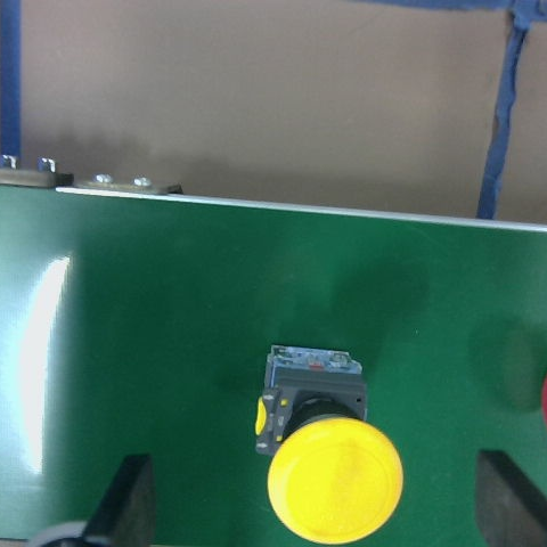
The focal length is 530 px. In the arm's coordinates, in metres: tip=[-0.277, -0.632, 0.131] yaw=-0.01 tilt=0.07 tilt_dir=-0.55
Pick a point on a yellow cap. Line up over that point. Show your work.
Yellow cap: at (335, 475)
Where the gripper would land: (309, 465)
Offset right in the picture ≈ 0.007 m
Offset up in the picture ≈ 0.001 m
Picture right, in the arm's axes = (cos(yaw), sin(yaw)) = (cos(-0.01), sin(-0.01)) = (1.000, -0.010)
Picture up, in the arm's axes = (-sin(yaw), cos(yaw)) = (0.010, 1.000)
Move = offset right × picture right + offset up × picture up = 0.007 × (1.000, -0.010) + 0.001 × (0.010, 1.000) = (0.007, 0.001) m
Goal = tip + move = (-0.277, -0.632) + (0.007, 0.001) = (-0.270, -0.631) m
Distance to move = √(0.007² + 0.001²) = 0.007 m
Already lined up (within 0.02 m)? 0.007 < 0.02, so yes
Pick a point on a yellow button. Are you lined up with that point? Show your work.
Yellow button: at (261, 416)
Where the gripper would land: (309, 465)
Offset right in the picture ≈ -0.013 m
Offset up in the picture ≈ 0.000 m
Picture right, in the arm's axes = (cos(yaw), sin(yaw)) = (cos(-0.01), sin(-0.01)) = (1.000, -0.010)
Picture up, in the arm's axes = (-sin(yaw), cos(yaw)) = (0.010, 1.000)
Move = offset right × picture right + offset up × picture up = -0.013 × (1.000, -0.010) + 0.000 × (0.010, 1.000) = (-0.013, 0.000) m
Goal = tip + move = (-0.277, -0.632) + (-0.013, 0.000) = (-0.290, -0.632) m
Distance to move = √((-0.013)² + 0.000²) = 0.013 m
Lined up (within 0.02 m)? 0.013 < 0.02, so yes
